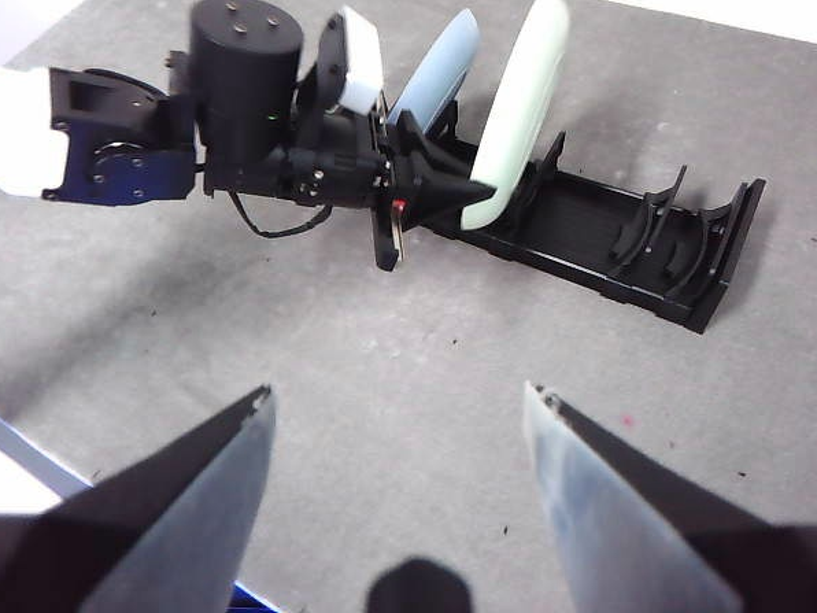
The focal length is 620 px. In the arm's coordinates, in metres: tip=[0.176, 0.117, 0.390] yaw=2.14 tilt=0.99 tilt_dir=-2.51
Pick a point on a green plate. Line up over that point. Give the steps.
Green plate: at (522, 93)
Spot straight below the gripper: below the picture
Offset right in the picture ≈ 0.064 m
Offset up in the picture ≈ 0.299 m
Picture right, in the arm's axes = (cos(yaw), sin(yaw)) = (cos(2.14), sin(2.14)) = (-0.539, 0.842)
Picture up, in the arm's axes = (-sin(yaw), cos(yaw)) = (-0.842, -0.539)
Move = offset right × picture right + offset up × picture up = 0.064 × (-0.539, 0.842) + 0.299 × (-0.842, -0.539) = (-0.286, -0.107) m
Goal = tip + move = (0.176, 0.117) + (-0.286, -0.107) = (-0.110, 0.010) m
Distance to move = √((-0.286)² + (-0.107)²) = 0.305 m
Lined up before moving (within 0.02 m)? 0.305 ≥ 0.02, so no
